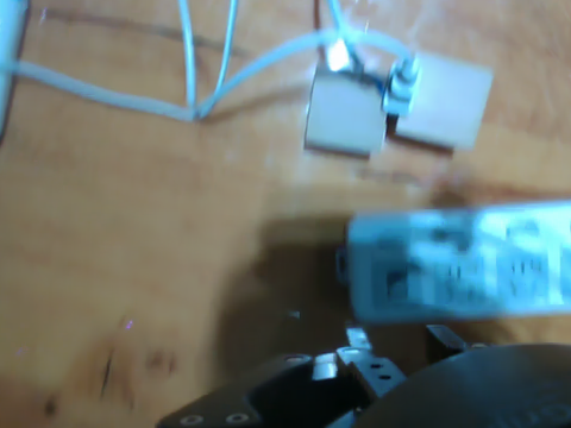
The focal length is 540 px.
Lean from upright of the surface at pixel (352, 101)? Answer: roughly 89 deg
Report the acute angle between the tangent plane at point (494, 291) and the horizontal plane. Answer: roughly 3 deg
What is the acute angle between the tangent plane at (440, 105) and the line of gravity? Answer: roughly 88 deg
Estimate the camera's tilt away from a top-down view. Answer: roughly 7 deg
